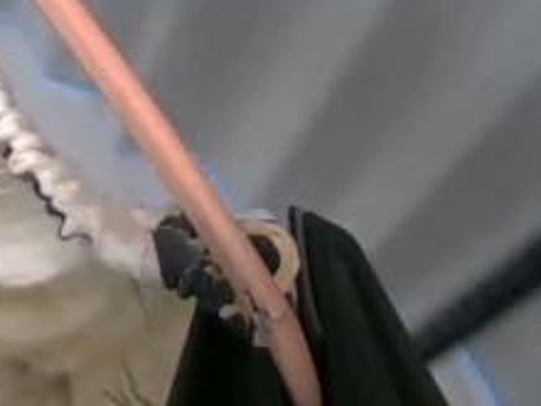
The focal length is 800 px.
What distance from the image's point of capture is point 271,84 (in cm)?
129.8

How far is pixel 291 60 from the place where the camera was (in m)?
1.25

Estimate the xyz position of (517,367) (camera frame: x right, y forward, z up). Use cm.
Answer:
(42.6, 140.0, -28.9)

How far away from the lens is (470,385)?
1.33 m

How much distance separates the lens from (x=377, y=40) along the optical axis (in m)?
1.17

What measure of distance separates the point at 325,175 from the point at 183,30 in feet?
1.11

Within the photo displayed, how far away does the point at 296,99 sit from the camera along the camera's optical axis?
128.5 centimetres

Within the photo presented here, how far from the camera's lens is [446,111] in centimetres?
115.8

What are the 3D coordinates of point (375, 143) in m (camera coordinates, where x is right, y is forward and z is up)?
(0.158, 1.266, 0.089)

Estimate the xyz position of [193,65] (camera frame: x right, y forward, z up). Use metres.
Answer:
(-0.135, 1.359, 0.230)

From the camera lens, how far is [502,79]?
1.09 metres

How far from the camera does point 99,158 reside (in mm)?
1321

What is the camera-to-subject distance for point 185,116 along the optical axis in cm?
141.6
